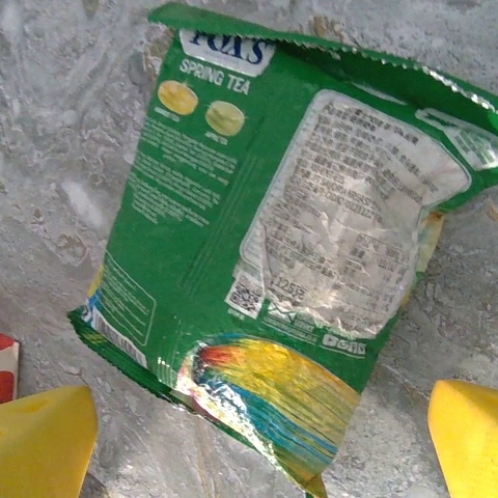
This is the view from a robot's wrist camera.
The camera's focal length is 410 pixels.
Wrist camera up/down from the gripper's centerline toward the green packet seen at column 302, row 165: up
end effector to the green packet axial: 0.051 meters
lateral correction for the green packet: 0.012 meters right
